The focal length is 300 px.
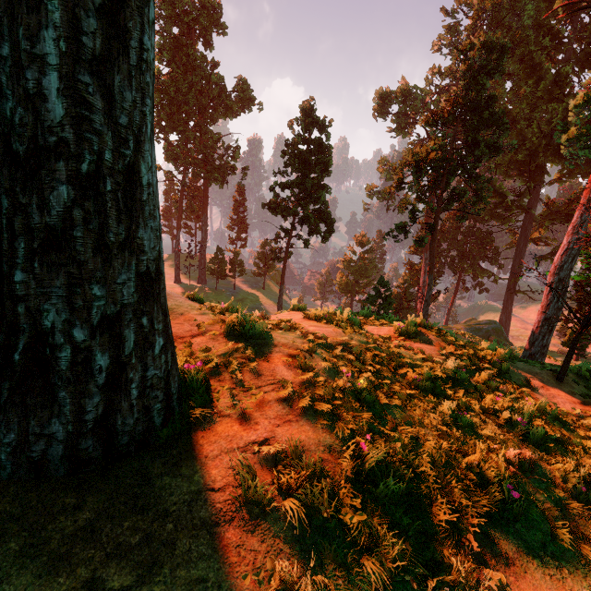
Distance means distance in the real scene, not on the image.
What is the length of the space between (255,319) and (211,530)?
3273 millimetres

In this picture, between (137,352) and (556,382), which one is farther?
(556,382)

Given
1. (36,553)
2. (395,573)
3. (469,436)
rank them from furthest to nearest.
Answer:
(469,436)
(395,573)
(36,553)

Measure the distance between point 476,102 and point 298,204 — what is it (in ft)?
53.4

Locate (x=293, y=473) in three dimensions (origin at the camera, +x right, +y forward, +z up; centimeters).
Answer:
(-2, 256, -154)

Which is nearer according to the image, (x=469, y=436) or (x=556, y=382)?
(x=469, y=436)

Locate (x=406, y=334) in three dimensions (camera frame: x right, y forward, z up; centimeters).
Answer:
(300, 796, -106)

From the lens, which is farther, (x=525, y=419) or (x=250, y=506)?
(x=525, y=419)

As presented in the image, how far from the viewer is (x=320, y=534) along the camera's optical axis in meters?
2.32

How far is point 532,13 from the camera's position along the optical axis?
3412 centimetres

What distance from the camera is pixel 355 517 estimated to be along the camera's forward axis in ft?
8.09

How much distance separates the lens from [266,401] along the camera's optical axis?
345 cm

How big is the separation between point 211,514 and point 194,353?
236 cm

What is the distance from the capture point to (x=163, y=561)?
1907mm

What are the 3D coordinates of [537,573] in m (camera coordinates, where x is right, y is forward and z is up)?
(2.16, 2.63, -2.48)

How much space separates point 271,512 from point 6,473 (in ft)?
6.42

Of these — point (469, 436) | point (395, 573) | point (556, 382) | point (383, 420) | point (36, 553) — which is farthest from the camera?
point (556, 382)

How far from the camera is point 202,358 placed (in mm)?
4176

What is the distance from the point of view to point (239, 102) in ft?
124

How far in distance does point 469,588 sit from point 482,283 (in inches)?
2452

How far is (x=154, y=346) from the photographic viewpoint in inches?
101

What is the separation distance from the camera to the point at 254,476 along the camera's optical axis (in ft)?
8.02

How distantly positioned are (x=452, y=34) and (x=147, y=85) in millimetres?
58919
